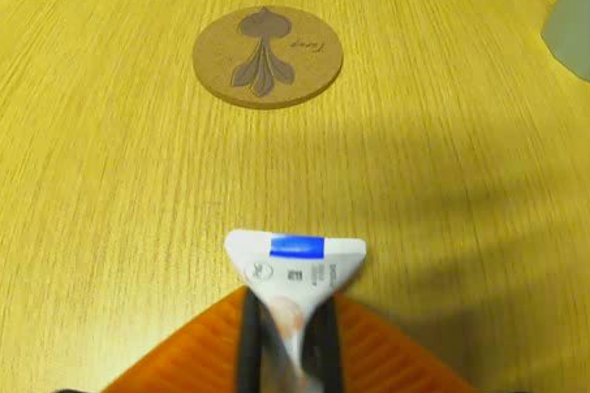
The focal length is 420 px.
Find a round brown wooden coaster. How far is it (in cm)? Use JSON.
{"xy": [270, 51], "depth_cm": 22.3}
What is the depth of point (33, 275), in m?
0.15
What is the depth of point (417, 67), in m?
0.22
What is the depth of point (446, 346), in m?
0.13
